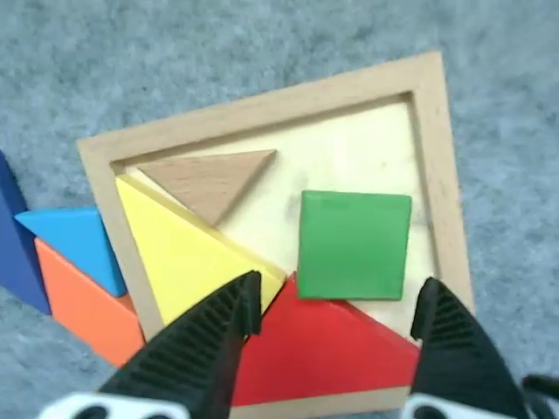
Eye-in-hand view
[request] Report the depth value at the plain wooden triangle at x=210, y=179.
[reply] Estimated at 0.132 m.
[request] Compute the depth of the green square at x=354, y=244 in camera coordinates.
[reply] About 0.128 m from the camera.
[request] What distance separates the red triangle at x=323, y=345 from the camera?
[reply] 0.143 m, roughly.
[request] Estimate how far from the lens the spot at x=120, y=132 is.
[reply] Approximately 0.132 m.
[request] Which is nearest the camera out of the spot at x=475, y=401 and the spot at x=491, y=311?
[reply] The spot at x=475, y=401 is closer to the camera.
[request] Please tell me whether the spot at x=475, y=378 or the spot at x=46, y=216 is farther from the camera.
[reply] the spot at x=46, y=216
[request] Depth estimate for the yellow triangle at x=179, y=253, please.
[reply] About 0.140 m.
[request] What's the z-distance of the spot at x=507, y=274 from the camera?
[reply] Estimated at 0.138 m.
